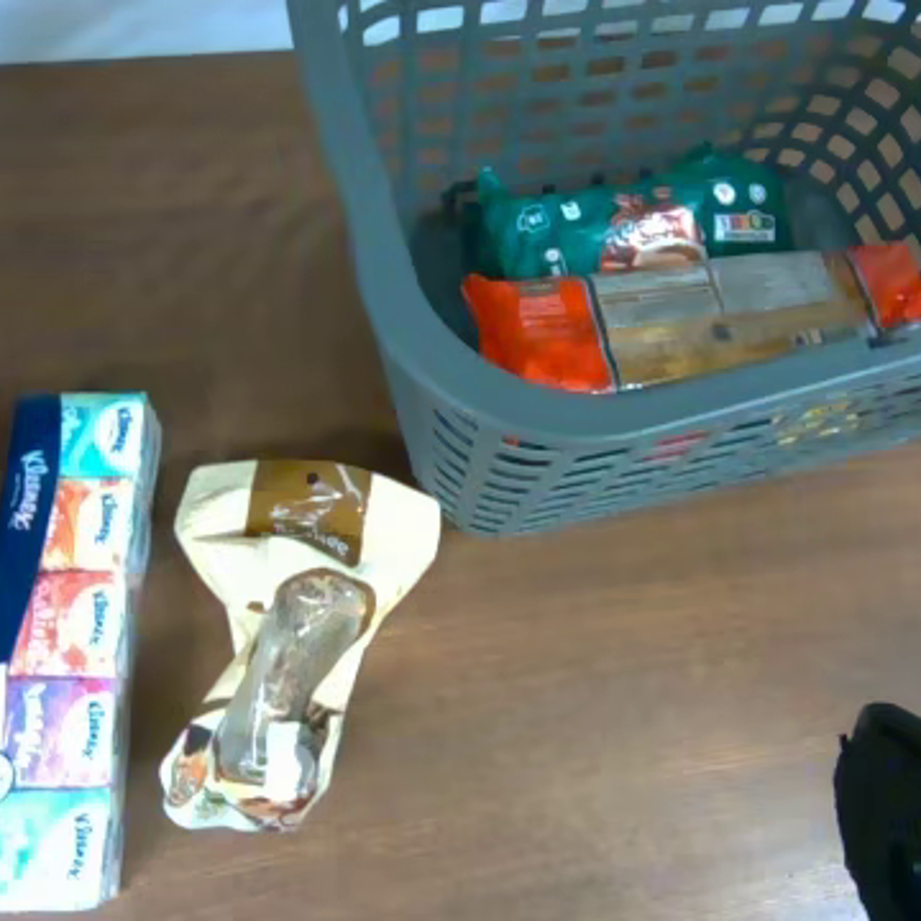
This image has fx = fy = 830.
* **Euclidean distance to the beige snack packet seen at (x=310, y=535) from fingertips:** 37.7 cm
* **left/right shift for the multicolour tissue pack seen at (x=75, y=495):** left 19.8 cm
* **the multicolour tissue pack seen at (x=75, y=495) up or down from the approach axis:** down
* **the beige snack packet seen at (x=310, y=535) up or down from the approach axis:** down
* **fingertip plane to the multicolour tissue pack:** 32.5 cm
